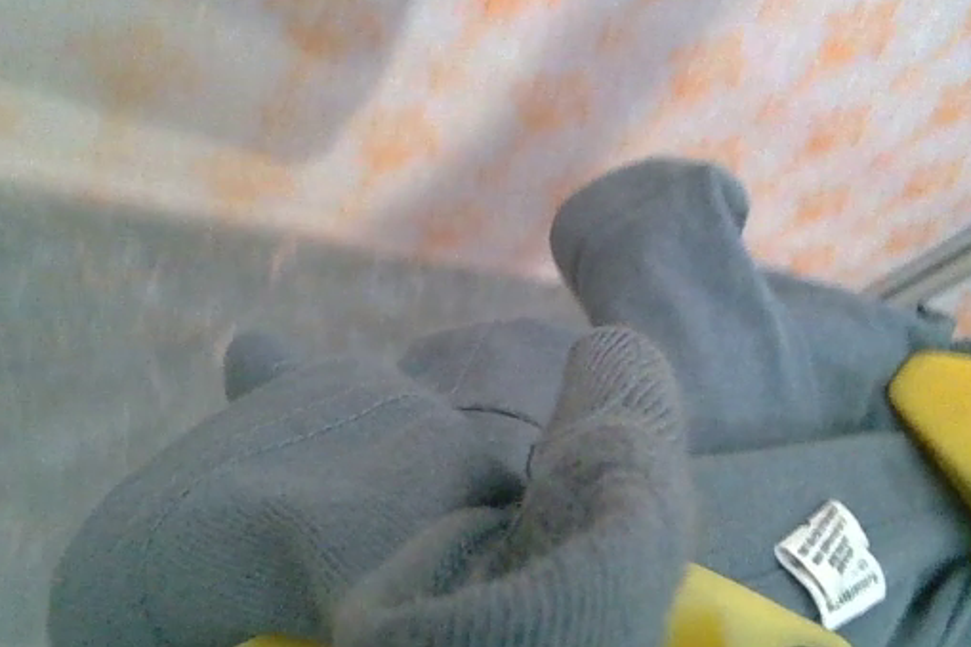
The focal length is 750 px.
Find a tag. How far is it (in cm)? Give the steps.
Pixel: (825, 554)
Edges: (806, 523), (865, 610)
Size in the image = √((865 - 806)² + (610 - 523)²) = 105 px
True size ≈ 1.9 cm
Distance from the camera = focal length · true size / size in the image = 750 · 1.9 / 105 = 13.6 cm
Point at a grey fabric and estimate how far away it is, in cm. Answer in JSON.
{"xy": [512, 630], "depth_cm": 5.6}
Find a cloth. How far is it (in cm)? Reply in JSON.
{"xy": [245, 535], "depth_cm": 7.9}
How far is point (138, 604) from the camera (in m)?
0.083
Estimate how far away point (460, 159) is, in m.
0.470
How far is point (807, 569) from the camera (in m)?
0.126
